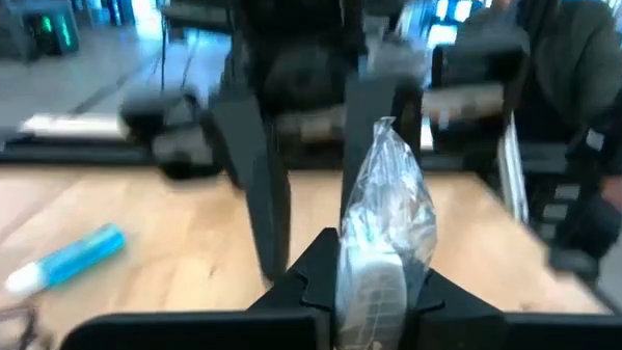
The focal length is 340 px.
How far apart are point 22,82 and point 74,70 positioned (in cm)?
50.5

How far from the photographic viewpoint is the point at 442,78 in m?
0.151

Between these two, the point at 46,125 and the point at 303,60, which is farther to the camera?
the point at 46,125

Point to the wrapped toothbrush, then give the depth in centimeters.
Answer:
(383, 231), 6.6 centimeters

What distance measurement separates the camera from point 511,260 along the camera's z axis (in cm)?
36.9

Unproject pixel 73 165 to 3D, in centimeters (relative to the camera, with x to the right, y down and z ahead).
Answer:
(-32.2, -1.3, 46.0)

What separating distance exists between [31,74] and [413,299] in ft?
13.877

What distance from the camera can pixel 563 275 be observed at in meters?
0.354

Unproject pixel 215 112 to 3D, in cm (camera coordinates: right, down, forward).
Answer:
(-4.0, -2.6, 14.1)

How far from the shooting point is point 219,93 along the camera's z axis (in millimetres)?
145

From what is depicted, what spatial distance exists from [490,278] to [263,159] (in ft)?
1.042

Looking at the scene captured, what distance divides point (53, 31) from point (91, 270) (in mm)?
4439

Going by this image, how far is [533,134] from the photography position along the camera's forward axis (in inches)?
23.78

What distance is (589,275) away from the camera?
35.7 centimetres

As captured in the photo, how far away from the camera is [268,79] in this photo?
15.7 cm

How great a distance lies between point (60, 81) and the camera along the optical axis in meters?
3.126

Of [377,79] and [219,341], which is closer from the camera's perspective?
[219,341]

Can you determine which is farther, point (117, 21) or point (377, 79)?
point (117, 21)
